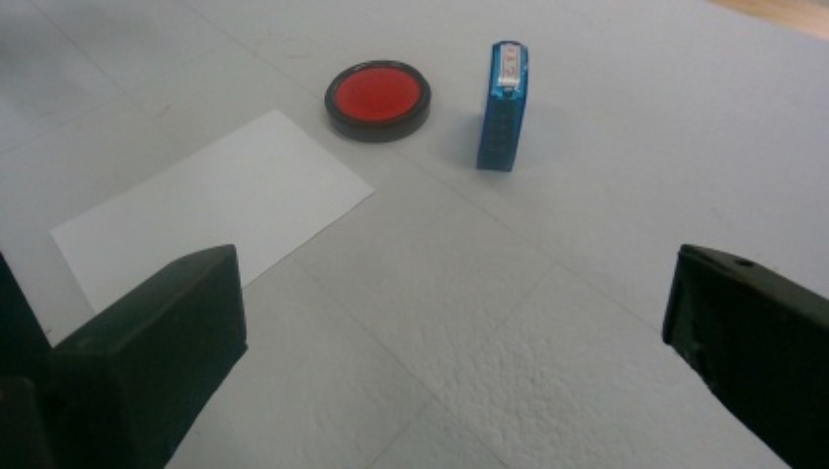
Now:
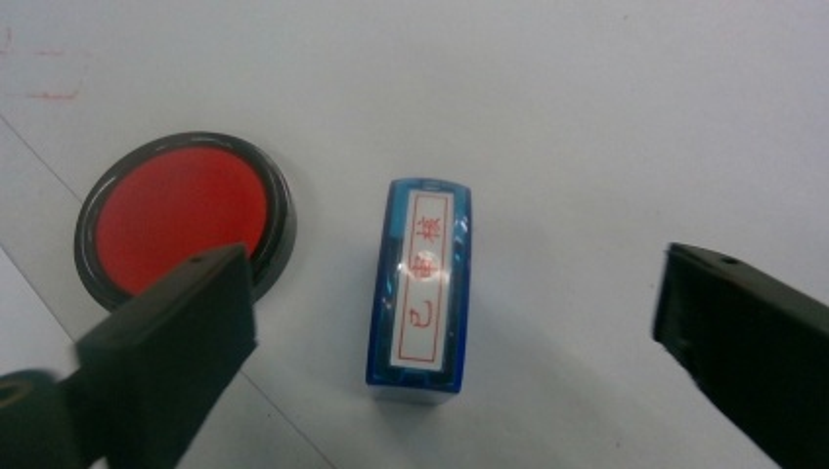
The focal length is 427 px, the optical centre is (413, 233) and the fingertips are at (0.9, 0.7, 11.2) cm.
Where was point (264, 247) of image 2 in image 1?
[417, 106]
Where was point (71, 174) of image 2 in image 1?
[311, 87]
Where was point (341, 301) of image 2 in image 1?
[456, 134]
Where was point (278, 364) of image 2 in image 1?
[426, 155]
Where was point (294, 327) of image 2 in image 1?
[432, 143]
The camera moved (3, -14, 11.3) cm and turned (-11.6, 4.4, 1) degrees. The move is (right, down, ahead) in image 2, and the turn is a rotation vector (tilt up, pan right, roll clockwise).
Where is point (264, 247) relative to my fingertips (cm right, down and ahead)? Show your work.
Match in image 1: (417, 106)
Lens distortion: small
With the camera's turn undone = (417, 106) rotated by (11.6, -4.4, -1) degrees = (380, 4)
Disparity in y = 4 - 247 = -243 px
Pixels from centre = 4 - 233 = -229 px
Depth = (focal length · move down - pixels from centre · move ahead) / disparity = (427 · (-14) - (-229) · 11.3) / (-243) = (-5978 - (-2587.7)) / (-243) = -3390.3 / (-243) = 14.0 cm
Right of the camera = (x - centre x) · depth / focal length = (264 - 413) · 14.0 / 427 = -4.9 cm
Down from the camera = (y - centre y) · depth / focal length = (247 - 233) · 14.0 / 427 = 0.5 cm
From the fingertips = (right, down, depth) - fingertips = (-4.9, 0.5, 14.0) - (0.9, 0.7, 11.2) = (-5.8, -0.2, 2.8) cm
Is that point where the fingertips would close? no
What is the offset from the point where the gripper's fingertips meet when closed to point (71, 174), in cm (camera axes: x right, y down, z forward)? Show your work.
Match in image 1: (311, 87)
Lens distortion: small
With the camera's turn undone = (311, 87) rotated by (11.6, -4.4, -1) degrees = (260, -21)
Disparity in y = -21 - 174 = -195 px
Pixels from centre = -21 - 233 = -254 px
Depth = (focal length · move down - pixels from centre · move ahead) / disparity = (427 · (-14) - (-254) · 11.3) / (-195) = (-5978 - (-2870.2)) / (-195) = -3107.8 / (-195) = 15.9 cm
Right of the camera ≈ -12.9 cm
Down from the camera ≈ -2.2 cm
From the fingertips = (right, down, depth) - fingertips = (-12.9, -2.2, 15.9) - (0.9, 0.7, 11.2) = (-13.8, -2.9, 4.7) cm
Is that point where the fingertips would close? no
